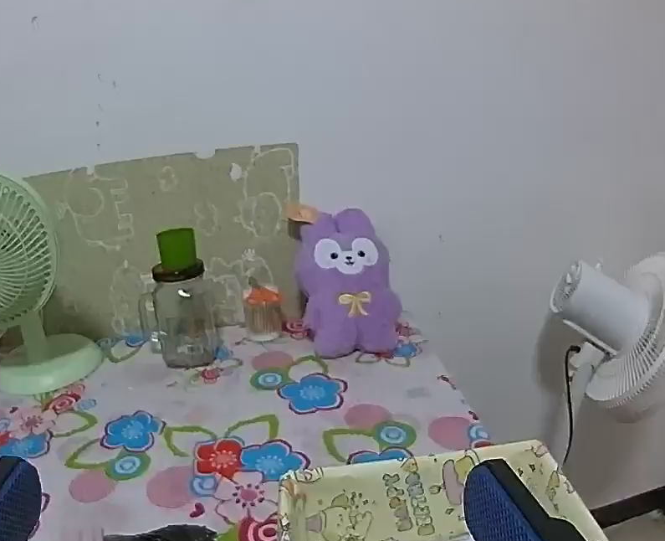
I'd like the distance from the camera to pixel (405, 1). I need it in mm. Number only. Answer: 722
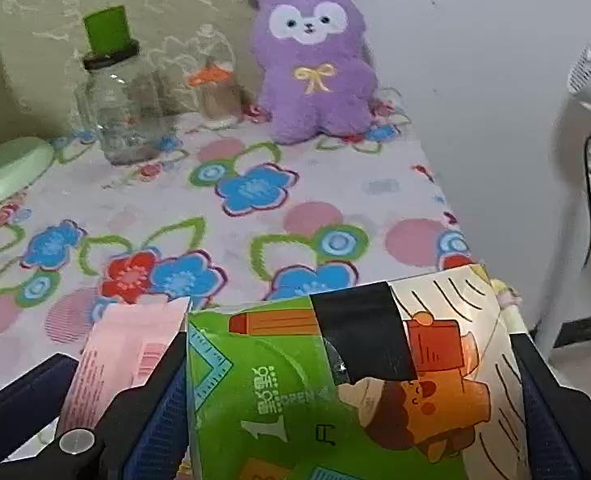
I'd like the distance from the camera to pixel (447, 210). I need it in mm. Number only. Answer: 432
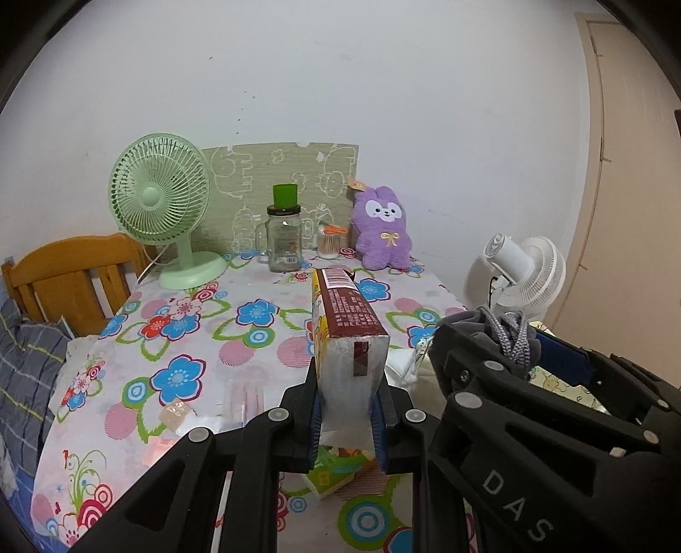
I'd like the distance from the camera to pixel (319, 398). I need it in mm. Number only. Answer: 92
